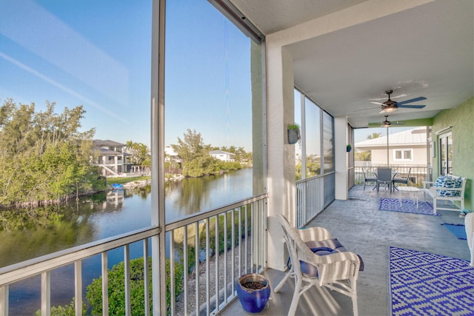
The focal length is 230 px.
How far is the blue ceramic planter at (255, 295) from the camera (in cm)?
180.0
